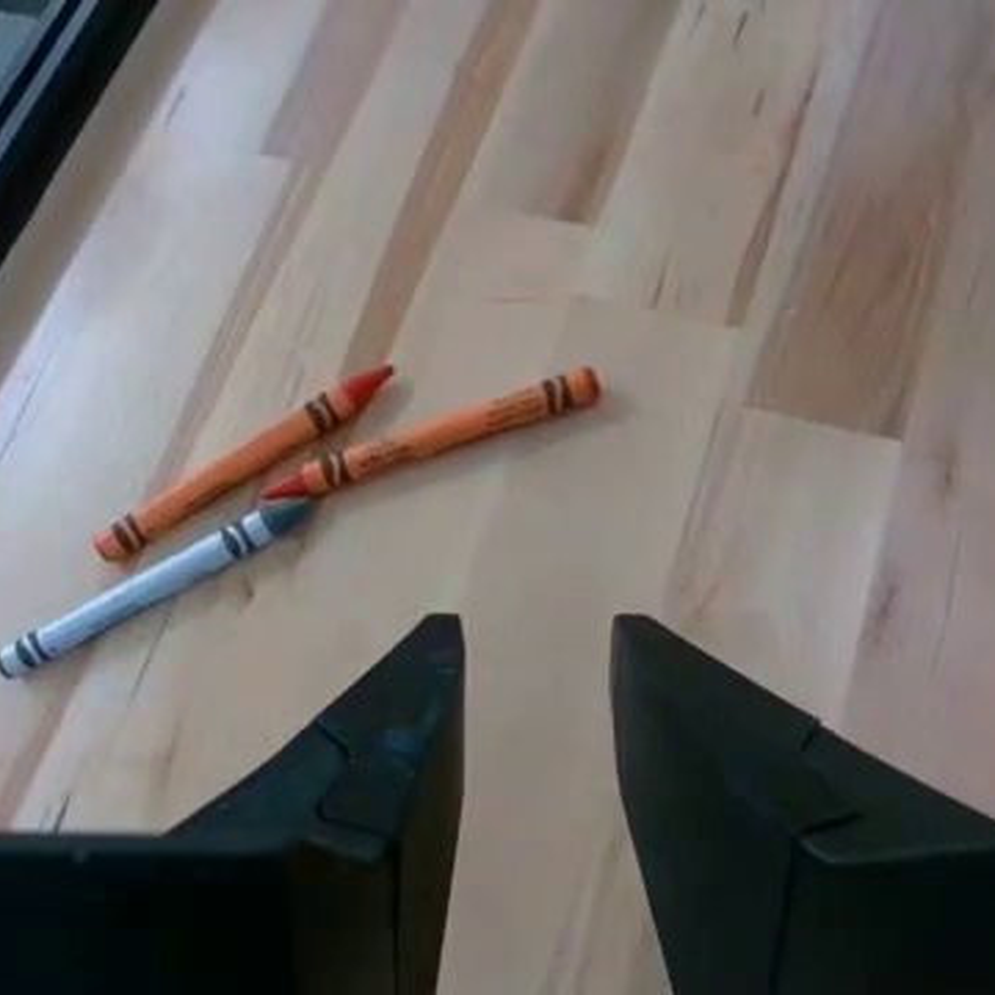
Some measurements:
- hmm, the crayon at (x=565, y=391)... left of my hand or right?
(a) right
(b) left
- a
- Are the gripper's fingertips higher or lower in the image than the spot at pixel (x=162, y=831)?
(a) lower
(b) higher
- b
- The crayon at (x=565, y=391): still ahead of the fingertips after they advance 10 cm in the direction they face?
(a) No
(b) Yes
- b
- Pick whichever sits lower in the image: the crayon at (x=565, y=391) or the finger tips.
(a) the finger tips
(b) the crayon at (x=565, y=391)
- a
